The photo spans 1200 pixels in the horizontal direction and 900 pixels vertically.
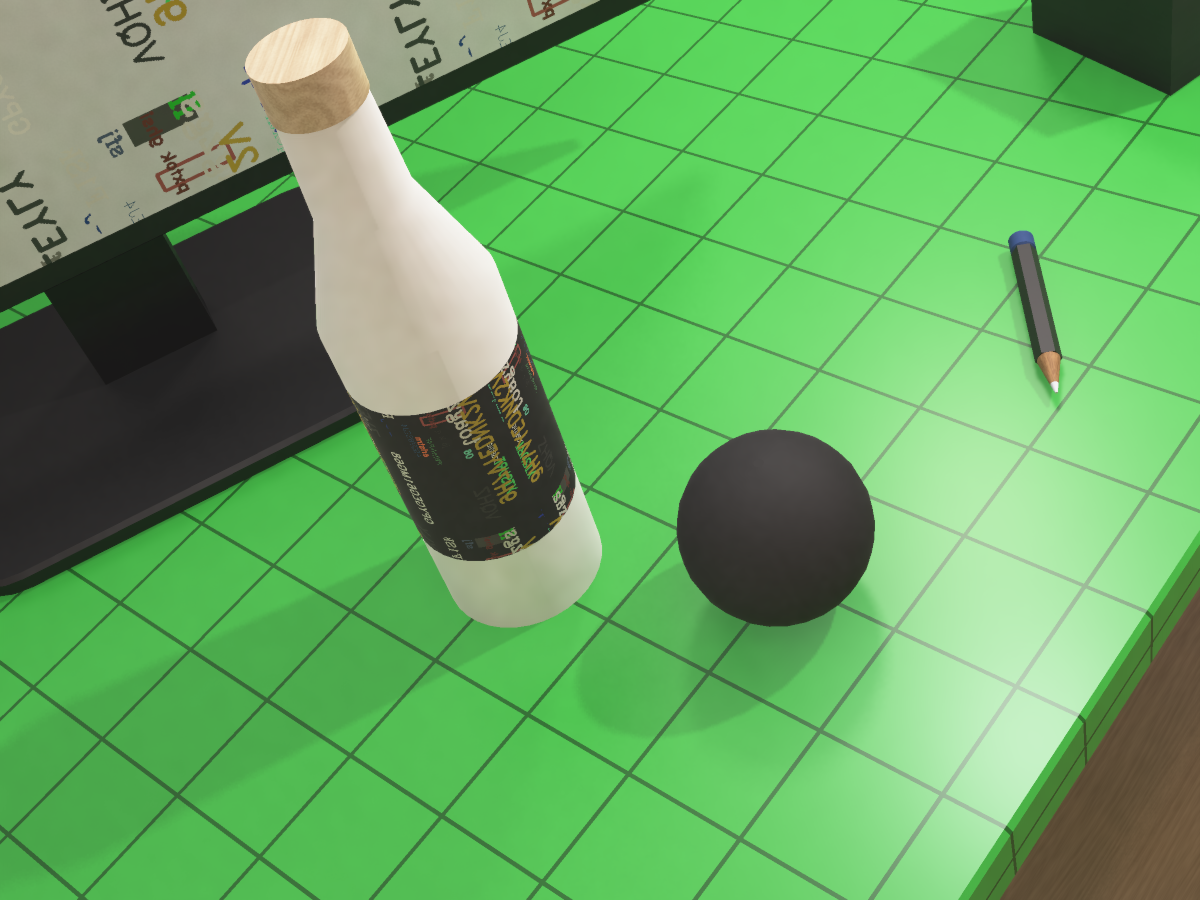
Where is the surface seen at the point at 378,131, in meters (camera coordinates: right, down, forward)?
(-0.063, -0.090, 0.457)

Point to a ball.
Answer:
(775, 527)

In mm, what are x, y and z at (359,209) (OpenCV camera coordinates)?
(-69, -69, 463)

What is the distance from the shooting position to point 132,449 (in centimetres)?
68.9

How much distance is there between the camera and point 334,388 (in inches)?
26.93

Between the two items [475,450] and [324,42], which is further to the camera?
[475,450]

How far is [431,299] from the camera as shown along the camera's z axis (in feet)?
1.581

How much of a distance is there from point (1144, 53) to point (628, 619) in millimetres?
342

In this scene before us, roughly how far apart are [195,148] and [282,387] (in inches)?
4.18

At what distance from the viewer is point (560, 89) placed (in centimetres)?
81.0

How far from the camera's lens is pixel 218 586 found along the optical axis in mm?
637

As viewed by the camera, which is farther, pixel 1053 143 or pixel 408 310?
pixel 1053 143

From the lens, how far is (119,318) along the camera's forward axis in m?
0.705

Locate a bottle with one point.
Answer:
(427,345)

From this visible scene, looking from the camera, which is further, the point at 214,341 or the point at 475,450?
the point at 214,341

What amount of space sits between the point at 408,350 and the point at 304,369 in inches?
8.75

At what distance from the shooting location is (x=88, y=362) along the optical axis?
2.418 ft

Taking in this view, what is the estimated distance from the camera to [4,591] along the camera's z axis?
0.658m

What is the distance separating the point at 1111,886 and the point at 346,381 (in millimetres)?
1062
